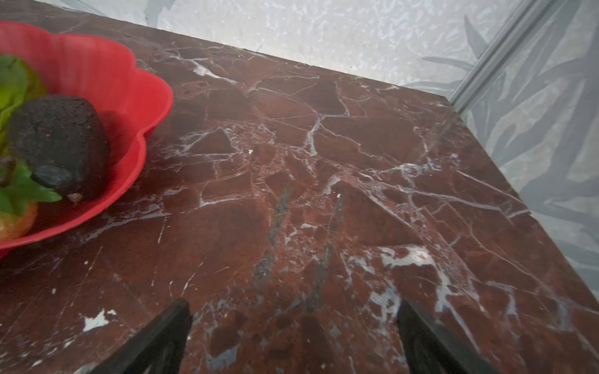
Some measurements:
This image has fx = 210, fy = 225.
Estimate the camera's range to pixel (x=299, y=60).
409 millimetres

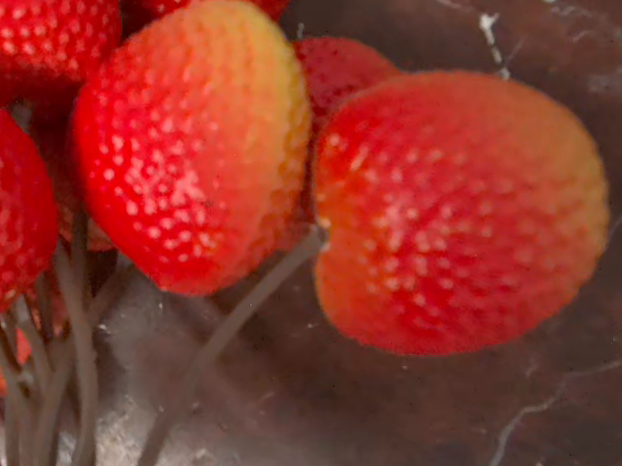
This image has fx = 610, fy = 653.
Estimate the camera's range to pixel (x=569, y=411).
158 millimetres

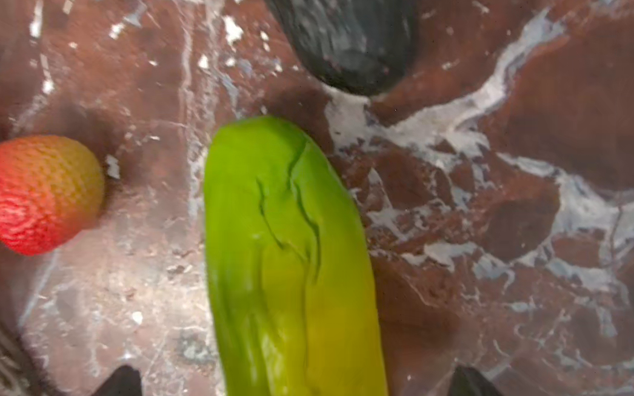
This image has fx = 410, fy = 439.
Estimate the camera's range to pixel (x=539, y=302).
145 millimetres

